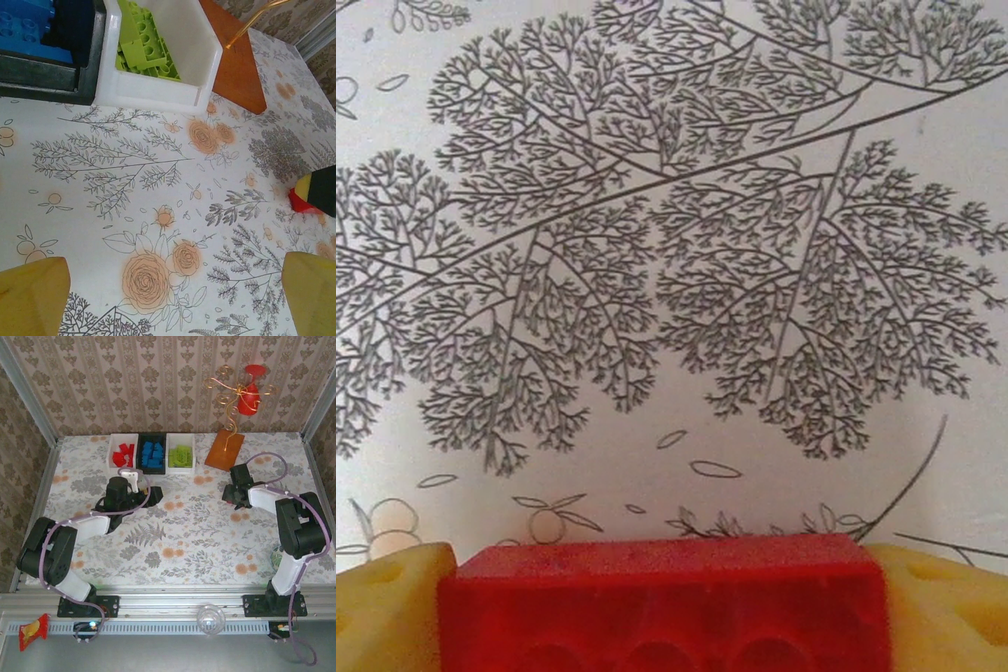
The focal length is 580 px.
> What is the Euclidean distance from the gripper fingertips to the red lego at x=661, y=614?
1.0 cm
